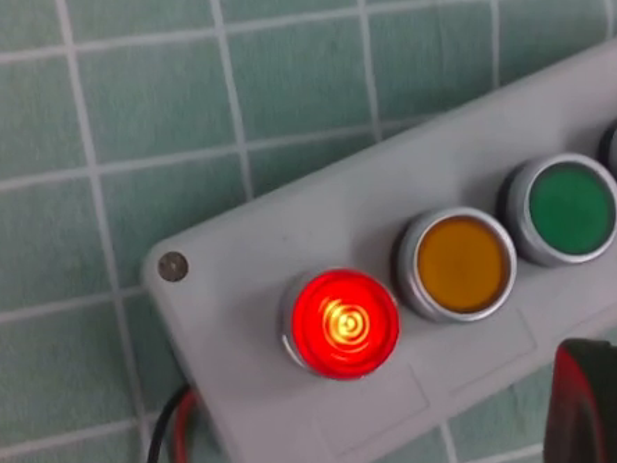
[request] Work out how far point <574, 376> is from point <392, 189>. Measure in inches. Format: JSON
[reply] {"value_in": 4.2}
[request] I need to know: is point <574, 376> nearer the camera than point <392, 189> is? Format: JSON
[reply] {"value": true}
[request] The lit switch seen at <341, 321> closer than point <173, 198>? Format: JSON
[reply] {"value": true}
